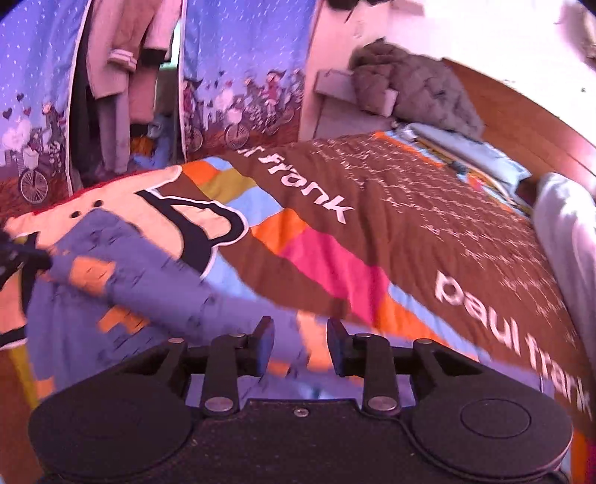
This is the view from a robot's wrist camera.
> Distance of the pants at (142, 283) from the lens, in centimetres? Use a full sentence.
The photo places the pants at (142, 283) at a depth of 20.7 cm.
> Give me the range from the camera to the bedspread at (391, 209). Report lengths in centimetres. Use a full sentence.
The bedspread at (391, 209) appears at a camera distance of 51.0 cm.
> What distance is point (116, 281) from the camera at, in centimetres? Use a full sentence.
The camera sees point (116, 281) at a depth of 19.8 cm.
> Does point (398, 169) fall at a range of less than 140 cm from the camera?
Yes.
